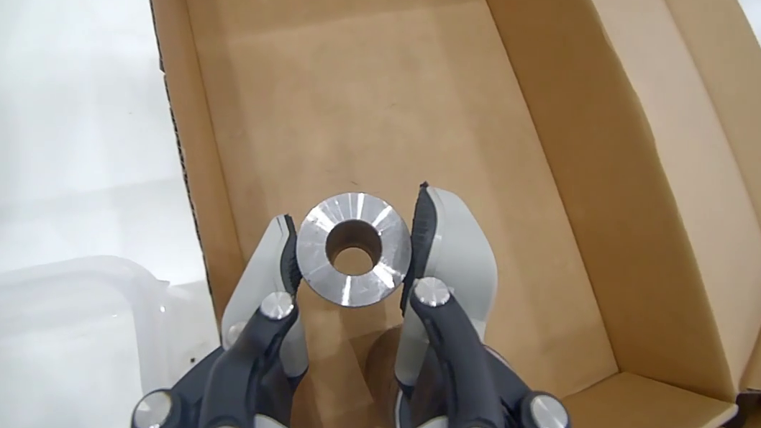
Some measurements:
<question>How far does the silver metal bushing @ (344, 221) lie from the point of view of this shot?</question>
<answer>around 0.115 m</answer>
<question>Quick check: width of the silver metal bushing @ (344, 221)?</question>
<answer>around 0.036 m</answer>
